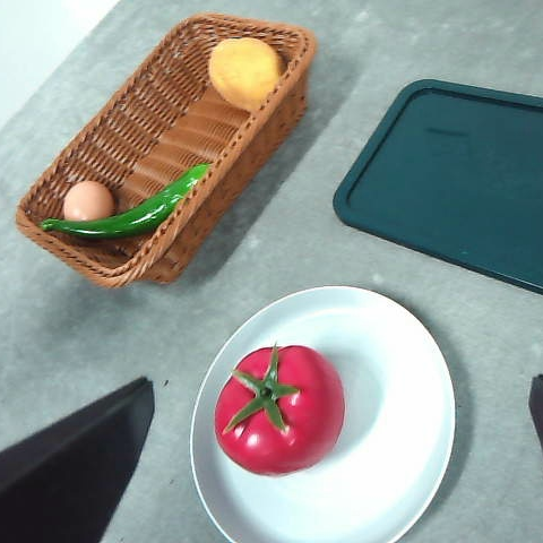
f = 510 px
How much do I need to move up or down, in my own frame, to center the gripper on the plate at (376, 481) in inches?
down: 6.5
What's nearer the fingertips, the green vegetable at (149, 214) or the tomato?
tomato
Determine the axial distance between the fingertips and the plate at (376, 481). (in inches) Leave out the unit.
5.7
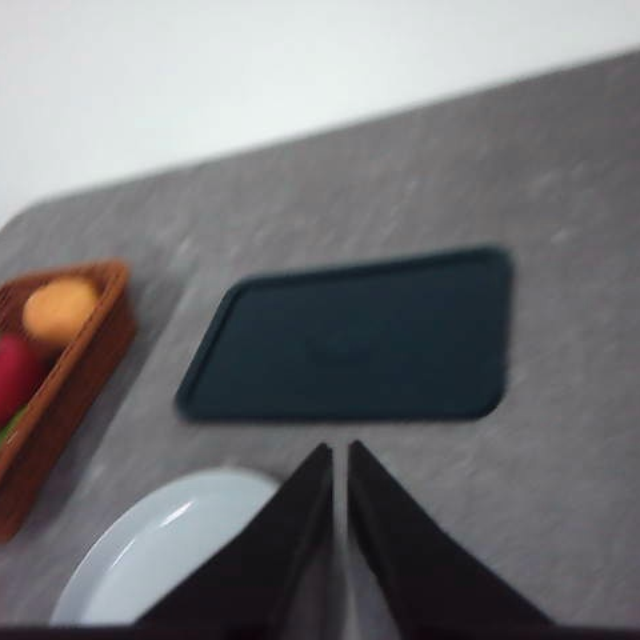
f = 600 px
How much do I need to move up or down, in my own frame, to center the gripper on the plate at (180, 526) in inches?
down: 8.1
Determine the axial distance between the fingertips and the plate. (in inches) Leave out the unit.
8.8
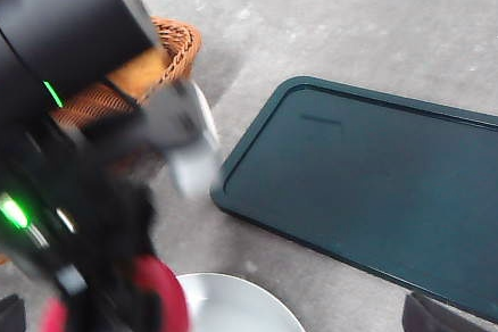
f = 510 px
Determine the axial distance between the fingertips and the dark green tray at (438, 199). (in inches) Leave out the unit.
9.8
